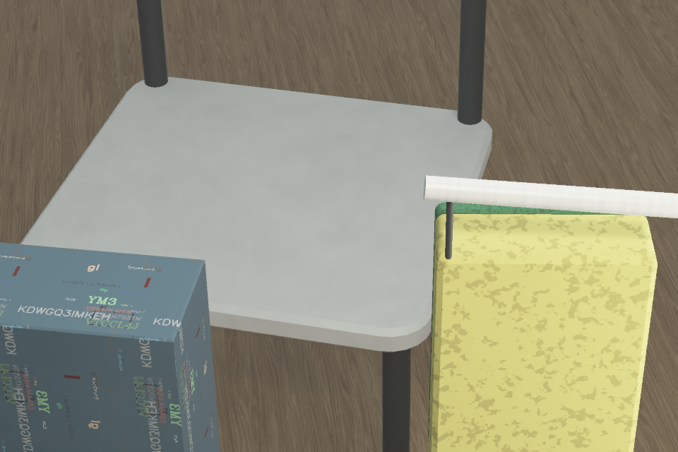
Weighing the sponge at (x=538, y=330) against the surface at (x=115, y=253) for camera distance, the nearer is the sponge at (x=538, y=330).
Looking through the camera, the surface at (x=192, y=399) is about 25.5 in away.
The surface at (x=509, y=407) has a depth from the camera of 22.0 in.
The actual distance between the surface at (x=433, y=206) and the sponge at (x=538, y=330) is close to 46.7 in.
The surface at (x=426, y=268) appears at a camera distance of 64.3 in.
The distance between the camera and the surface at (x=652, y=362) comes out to 87.2 in.
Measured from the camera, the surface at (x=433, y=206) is 67.8 in away.
